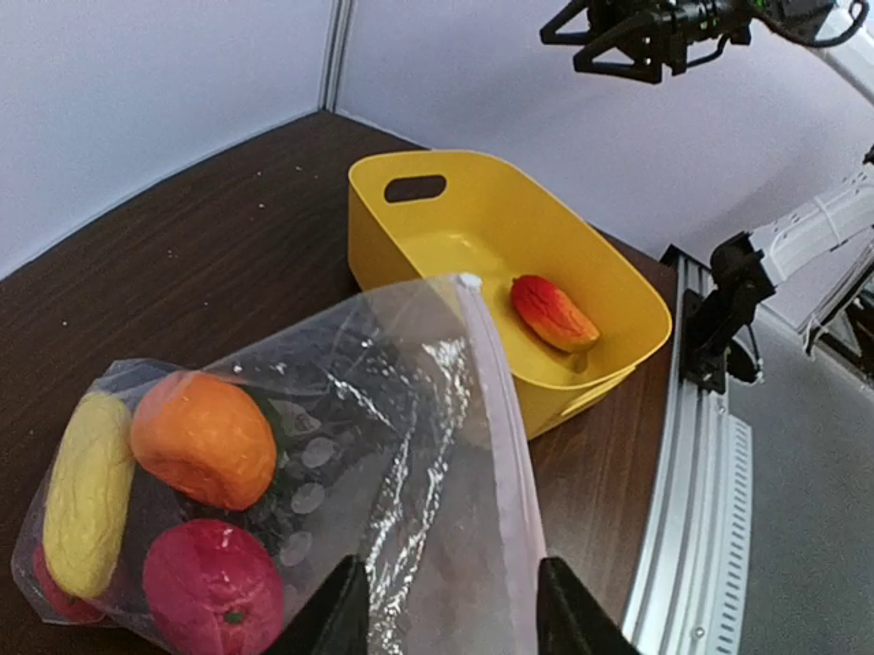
What distance is the red-pink fruit @ (541,303) from the robot's fingertips in inches? Leave out the unit.

15.2

What's the approach distance from the fingertips to the orange fruit @ (174,442) in inches? Leave out the unit.

3.3

The orange fruit @ (174,442) sits on which side of the fingers, left or right?

left

